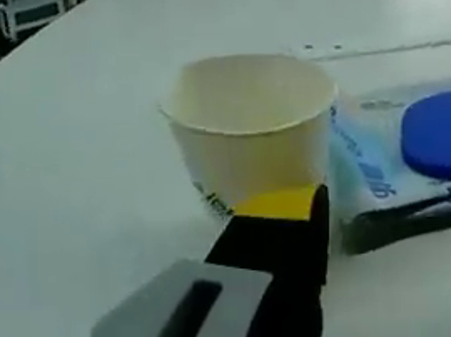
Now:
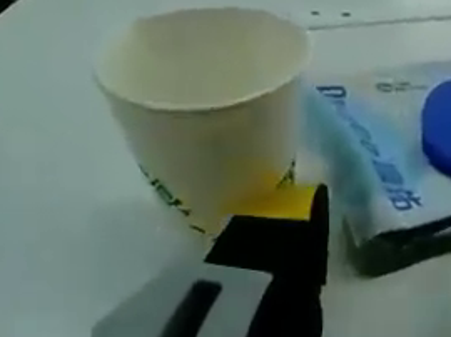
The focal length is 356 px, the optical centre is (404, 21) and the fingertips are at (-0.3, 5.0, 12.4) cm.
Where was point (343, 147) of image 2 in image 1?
[335, 154]
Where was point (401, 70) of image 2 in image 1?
[384, 92]
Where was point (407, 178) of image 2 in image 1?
[387, 175]
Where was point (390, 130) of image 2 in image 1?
[374, 139]
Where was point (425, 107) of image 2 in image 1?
[403, 121]
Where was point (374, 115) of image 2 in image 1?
[361, 128]
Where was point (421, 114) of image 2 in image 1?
[401, 126]
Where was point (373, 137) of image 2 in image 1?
[358, 144]
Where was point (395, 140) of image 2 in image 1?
[377, 147]
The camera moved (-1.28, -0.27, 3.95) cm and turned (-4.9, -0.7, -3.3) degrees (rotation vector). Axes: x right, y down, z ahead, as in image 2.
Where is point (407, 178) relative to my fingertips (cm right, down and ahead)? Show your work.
In image 1: (387, 175)
Lens distortion: significant, but it mostly cancels in the depth
Corrected for the turn = (387, 175) rotated by (4.9, 0.7, 3.3) degrees = (384, 139)
Disparity in y = 139 - 178 = -39 px
Pixels from centre = 139 - 21 = 118 px
Depth = (focal length * move down - pixels from centre * move ahead) / disparity = (356 * (-0.27) - 118 * 3.95) / (-39) = (-96.12 - 466.1) / (-39) = -562.22 / (-39) = 14.4 cm
Right of the camera ~ 0.1 cm
Down from the camera ~ 6.8 cm
Offset = (right, down, depth) - fingertips = (0.1, 6.8, 14.4) - (-0.3, 5.0, 12.4) = (0.4, 1.8, 2.0) cm
Between the fingers? no
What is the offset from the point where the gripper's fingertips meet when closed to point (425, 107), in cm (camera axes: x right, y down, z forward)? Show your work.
In image 1: (403, 121)
Lens distortion: small
Corrected for the turn = (403, 121) rotated by (4.9, 0.7, 3.3) degrees = (403, 89)
Disparity in x = 403 - 425 = -22 px
Pixels from centre = 403 - 404 = -1 px
Depth = (focal length * move right - pixels from centre * move ahead) / disparity = (356 * (-1.28) - (-1) * 3.95) / (-22) = (-455.68 - (-3.95)) / (-22) = -451.73 / (-22) = 20.5 cm
Right of the camera = (x - centre x) * depth / focal length = (425 - 404) * 20.5 / 356 = 1.2 cm
Down from the camera = (y - centre y) * depth / focal length = (107 - 21) * 20.5 / 356 = 5.0 cm
Offset = (right, down, depth) - fingertips = (1.2, 5.0, 20.5) - (-0.3, 5.0, 12.4) = (1.5, 0.0, 8.1) cm
Between the fingers? no
